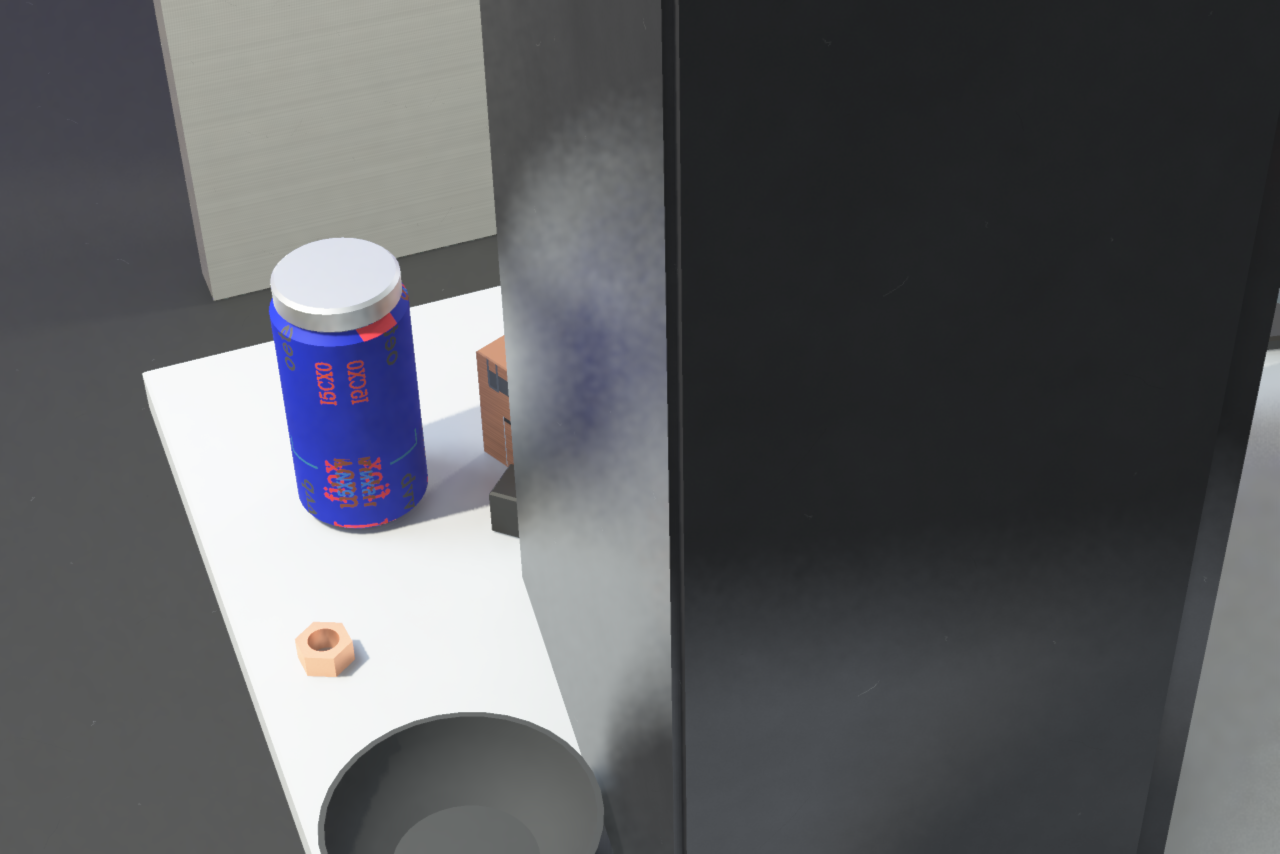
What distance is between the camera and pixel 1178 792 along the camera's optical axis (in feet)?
3.421

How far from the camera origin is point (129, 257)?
2791 mm

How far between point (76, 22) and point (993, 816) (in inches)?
105.16

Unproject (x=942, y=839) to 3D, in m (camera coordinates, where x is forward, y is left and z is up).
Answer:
(0.891, -0.122, -0.167)

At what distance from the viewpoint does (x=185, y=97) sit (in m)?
2.528

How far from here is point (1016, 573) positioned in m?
0.803

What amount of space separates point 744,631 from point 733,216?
179 millimetres

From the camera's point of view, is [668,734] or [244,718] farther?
[244,718]

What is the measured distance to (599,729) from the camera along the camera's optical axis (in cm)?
99.4

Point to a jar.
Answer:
(349, 382)

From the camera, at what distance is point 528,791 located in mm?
1035

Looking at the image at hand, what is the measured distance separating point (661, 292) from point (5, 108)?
2.575 meters

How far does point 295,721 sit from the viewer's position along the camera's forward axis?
1089 mm

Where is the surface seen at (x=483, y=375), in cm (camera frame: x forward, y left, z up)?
(120.5, 8.6, 2.8)

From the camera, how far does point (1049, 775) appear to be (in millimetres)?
884

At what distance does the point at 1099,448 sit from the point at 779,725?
0.518ft

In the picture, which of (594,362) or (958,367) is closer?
(958,367)

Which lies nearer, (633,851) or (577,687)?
(633,851)
